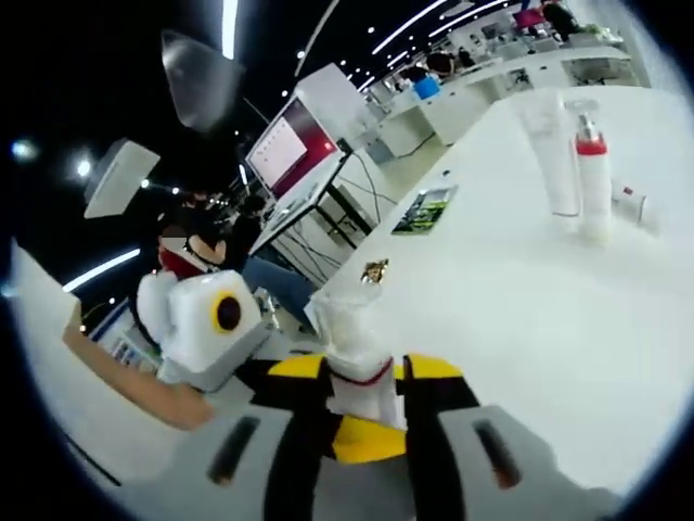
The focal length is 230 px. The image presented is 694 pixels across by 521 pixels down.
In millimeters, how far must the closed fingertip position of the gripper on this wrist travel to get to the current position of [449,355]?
149

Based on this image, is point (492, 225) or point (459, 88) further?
point (459, 88)

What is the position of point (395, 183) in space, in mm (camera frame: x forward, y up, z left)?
(3085, 999, -460)

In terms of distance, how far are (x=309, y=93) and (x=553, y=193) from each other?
503.0 centimetres

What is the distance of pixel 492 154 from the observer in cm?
46.5

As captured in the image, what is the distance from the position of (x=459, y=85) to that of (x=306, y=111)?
271.3 centimetres

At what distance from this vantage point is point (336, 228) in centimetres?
181.7

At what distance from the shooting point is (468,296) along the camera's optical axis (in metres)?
0.269

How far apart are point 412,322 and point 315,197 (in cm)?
32.7

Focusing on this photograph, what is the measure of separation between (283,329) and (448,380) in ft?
7.748

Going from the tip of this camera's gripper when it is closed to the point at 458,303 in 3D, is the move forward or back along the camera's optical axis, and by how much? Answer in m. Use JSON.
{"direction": "forward", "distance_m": 0.146}

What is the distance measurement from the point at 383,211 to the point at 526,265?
2073mm

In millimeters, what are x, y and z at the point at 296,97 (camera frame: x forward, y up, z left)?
(540, 471, 198)

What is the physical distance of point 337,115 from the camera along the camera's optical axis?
4074 mm

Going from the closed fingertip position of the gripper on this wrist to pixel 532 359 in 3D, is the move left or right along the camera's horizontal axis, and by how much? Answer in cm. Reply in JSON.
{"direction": "right", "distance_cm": 15.6}

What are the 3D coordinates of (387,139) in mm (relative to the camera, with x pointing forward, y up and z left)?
(3641, 2036, -441)

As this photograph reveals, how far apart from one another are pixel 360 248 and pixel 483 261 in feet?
1.080

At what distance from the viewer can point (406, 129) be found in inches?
137.50

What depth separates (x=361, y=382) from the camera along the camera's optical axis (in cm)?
10.2

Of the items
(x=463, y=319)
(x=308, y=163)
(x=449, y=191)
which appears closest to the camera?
(x=463, y=319)

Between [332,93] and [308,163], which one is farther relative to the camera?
[332,93]

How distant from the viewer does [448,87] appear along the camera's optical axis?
7.762ft

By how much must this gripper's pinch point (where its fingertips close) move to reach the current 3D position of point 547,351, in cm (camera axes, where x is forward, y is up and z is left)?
(2.5, -3.9, -17.0)

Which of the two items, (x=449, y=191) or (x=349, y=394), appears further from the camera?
(x=449, y=191)

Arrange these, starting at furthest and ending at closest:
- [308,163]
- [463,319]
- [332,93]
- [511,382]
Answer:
[332,93] → [308,163] → [463,319] → [511,382]

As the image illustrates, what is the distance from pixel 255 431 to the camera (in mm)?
47

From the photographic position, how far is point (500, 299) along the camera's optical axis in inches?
9.23
